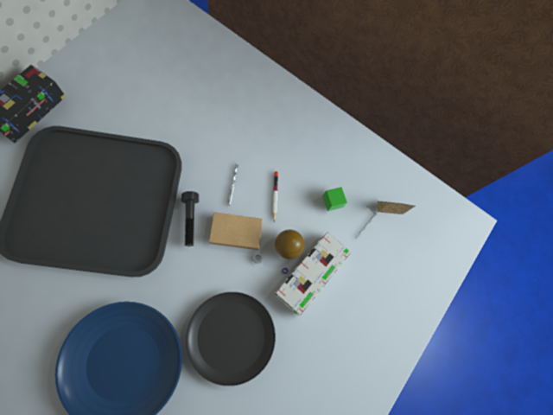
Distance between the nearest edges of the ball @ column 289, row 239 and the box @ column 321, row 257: 0.9 cm
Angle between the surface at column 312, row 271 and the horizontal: 0 degrees
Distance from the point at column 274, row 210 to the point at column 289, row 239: 7.9 cm
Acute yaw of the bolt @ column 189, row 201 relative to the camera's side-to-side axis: 87 degrees
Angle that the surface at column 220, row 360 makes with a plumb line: 90 degrees
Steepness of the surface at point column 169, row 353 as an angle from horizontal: 26 degrees
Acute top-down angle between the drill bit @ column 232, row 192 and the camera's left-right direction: 81 degrees
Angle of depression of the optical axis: 72 degrees
